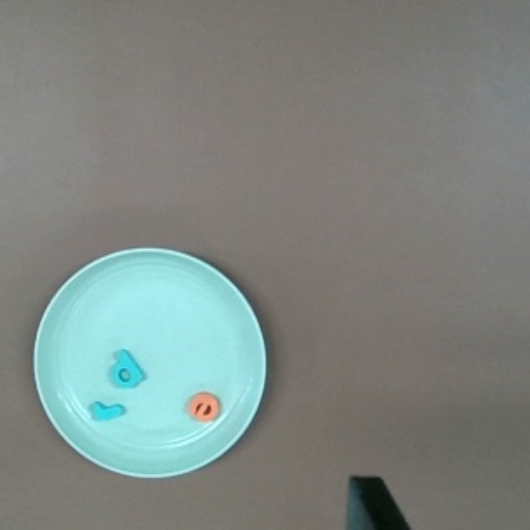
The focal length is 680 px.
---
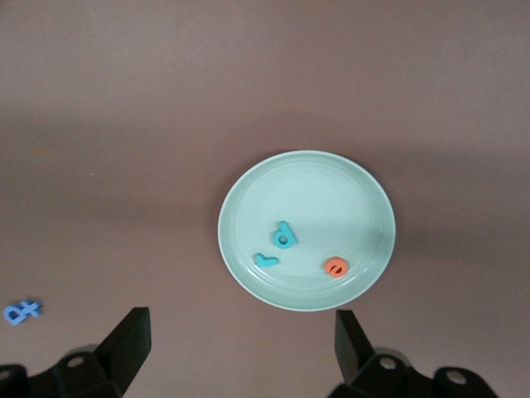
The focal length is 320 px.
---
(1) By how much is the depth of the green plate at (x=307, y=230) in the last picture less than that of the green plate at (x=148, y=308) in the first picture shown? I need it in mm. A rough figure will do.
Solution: 208 millimeters
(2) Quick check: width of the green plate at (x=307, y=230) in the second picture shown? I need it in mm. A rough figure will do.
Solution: About 198 millimeters
